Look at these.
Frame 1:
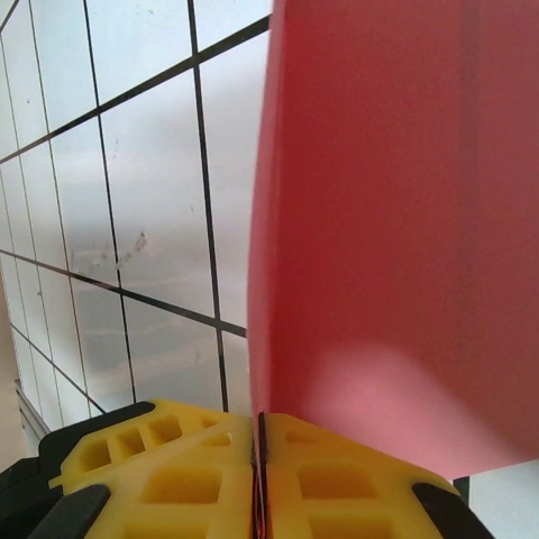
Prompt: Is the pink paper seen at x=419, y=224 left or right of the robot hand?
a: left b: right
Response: b

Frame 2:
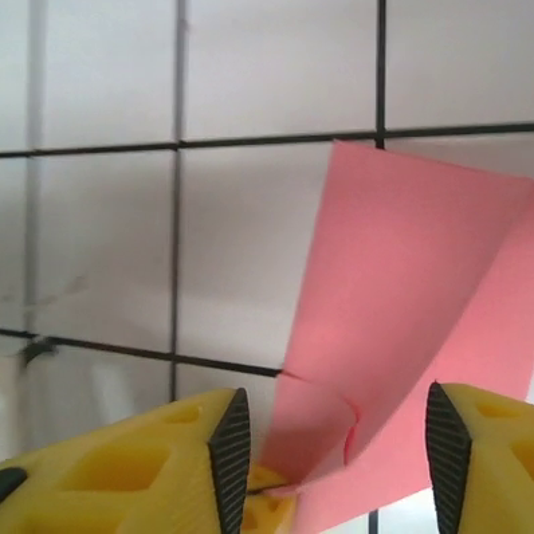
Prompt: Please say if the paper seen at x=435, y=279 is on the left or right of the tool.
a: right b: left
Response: a

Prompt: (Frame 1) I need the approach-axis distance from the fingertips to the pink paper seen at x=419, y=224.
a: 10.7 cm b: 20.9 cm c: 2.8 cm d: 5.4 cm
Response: c

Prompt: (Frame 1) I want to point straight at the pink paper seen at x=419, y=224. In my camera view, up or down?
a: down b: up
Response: b

